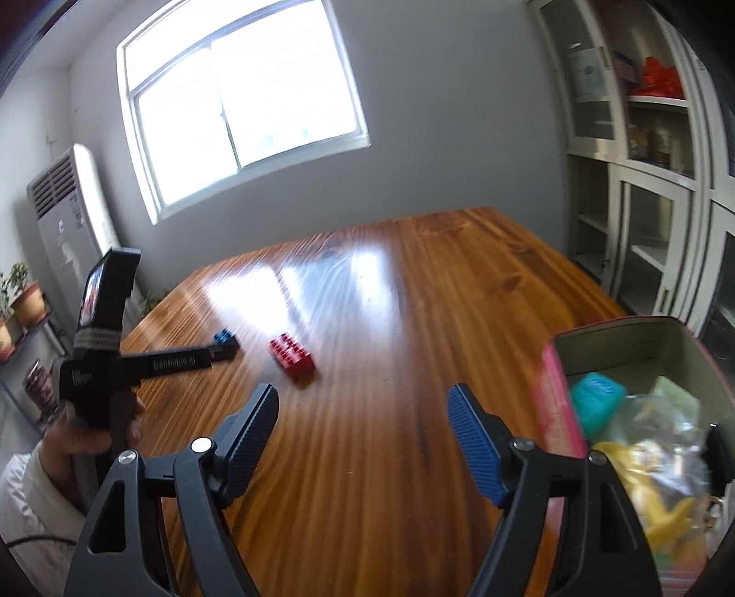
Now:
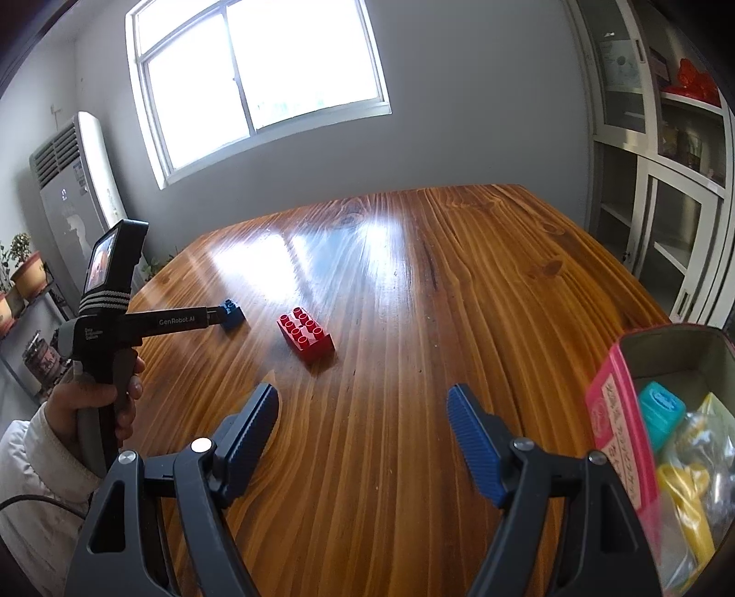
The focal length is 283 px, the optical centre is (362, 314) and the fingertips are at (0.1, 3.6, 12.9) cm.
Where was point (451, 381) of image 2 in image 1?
[414, 389]
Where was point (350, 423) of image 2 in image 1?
[328, 428]
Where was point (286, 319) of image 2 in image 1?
[275, 343]
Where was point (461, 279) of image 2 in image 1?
[427, 301]
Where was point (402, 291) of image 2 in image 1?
[374, 314]
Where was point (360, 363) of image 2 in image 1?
[337, 378]
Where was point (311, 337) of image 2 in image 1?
[295, 357]
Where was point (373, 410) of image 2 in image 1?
[348, 418]
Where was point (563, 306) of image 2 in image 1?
[518, 317]
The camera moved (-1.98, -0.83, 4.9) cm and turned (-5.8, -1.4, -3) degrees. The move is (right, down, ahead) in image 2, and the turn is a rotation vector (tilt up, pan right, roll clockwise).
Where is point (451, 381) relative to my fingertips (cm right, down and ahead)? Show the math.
Match in image 1: (414, 389)
Lens distortion: too large to triangulate
Depth ≈ 21.0 cm
Right of the camera ≈ 7.0 cm
Down from the camera ≈ 5.3 cm
From the fingertips = (right, down, depth) − fingertips = (7.0, 5.3, 21.0) − (0.1, 3.6, 12.9) = (6.9, 1.7, 8.1) cm
Between the fingers? no
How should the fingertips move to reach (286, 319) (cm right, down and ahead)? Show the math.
Match in image 1: (275, 343)
Lens distortion: small
Without the rotation = (275, 343) rotated by (5.8, 1.4, 3) degrees = (282, 310)
Shift in y = 310 − 319 = -9 px, too small to triangulate
Depth ≈ 28.3 cm
Right of the camera = (x − centre x) × depth ÷ focal length = (286 − 362) × 28.3 ÷ 283 = -7.6 cm
Down from the camera = (y − centre y) × depth ÷ focal length = (319 − 314) × 28.3 ÷ 283 = 0.5 cm
From the fingertips = (right, down, depth) − fingertips = (-7.6, 0.5, 28.3) − (0.1, 3.6, 12.9) = (-7.7, -3.1, 15.4) cm
Between the fingers? no
